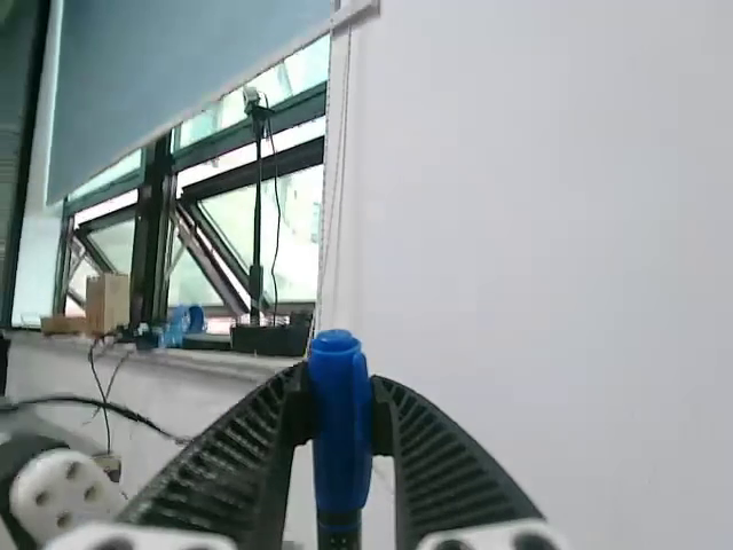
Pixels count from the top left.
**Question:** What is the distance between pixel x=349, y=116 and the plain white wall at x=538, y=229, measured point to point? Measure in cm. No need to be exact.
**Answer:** 34

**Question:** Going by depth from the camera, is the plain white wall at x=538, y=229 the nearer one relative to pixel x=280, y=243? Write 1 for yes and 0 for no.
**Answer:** 1

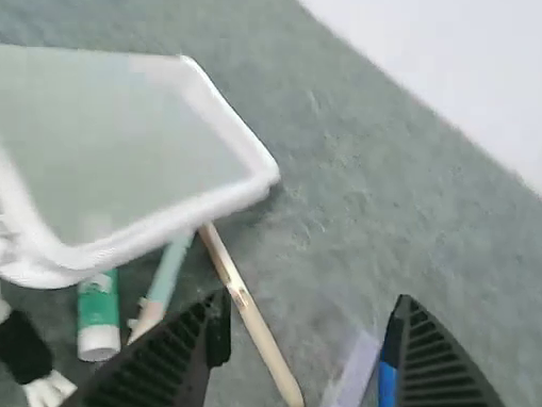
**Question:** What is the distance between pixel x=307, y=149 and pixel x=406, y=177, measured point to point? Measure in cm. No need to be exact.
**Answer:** 10

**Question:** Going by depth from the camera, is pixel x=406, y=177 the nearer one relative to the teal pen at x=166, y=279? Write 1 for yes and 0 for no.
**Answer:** 0

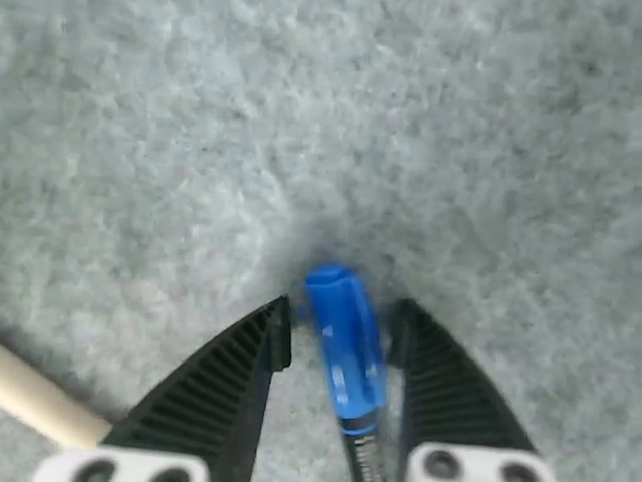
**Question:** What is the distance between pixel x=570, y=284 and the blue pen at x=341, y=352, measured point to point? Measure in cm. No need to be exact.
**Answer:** 7

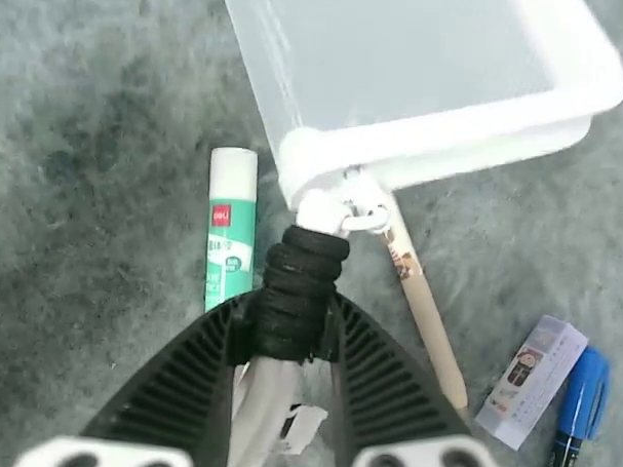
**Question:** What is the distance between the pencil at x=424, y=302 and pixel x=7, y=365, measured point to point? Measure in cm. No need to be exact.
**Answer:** 18

